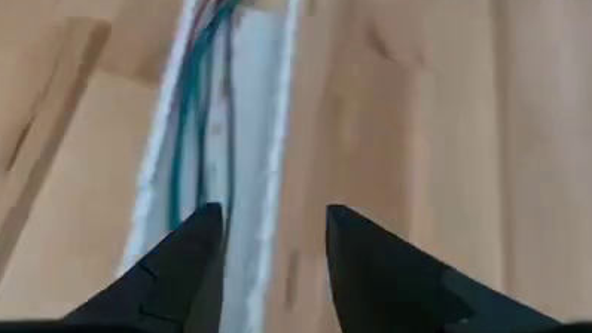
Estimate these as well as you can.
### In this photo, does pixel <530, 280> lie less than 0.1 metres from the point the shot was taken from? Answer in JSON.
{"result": false}

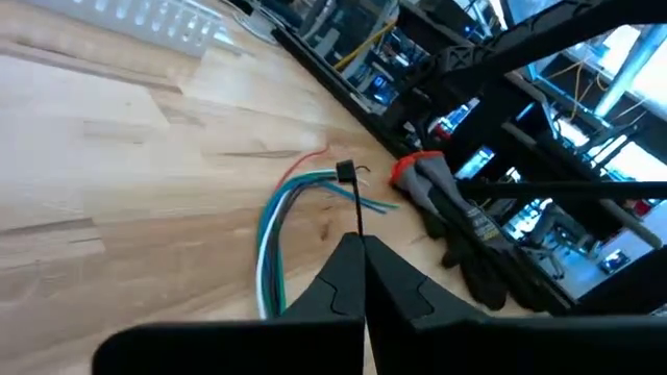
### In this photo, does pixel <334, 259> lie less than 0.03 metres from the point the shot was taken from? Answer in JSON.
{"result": false}

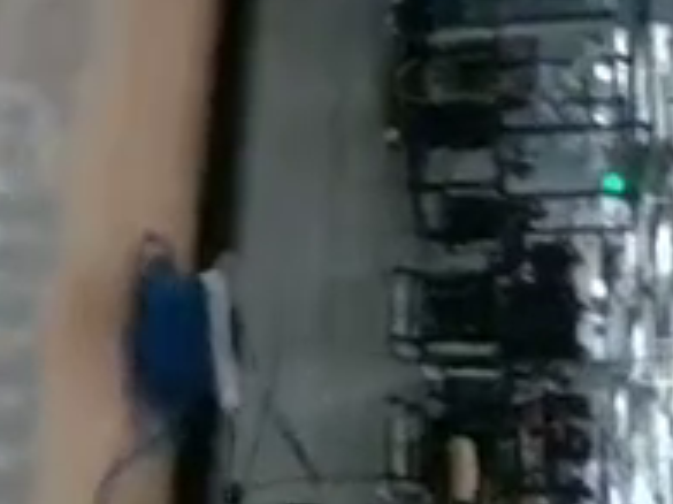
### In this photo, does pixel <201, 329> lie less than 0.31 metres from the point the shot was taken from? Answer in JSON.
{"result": false}

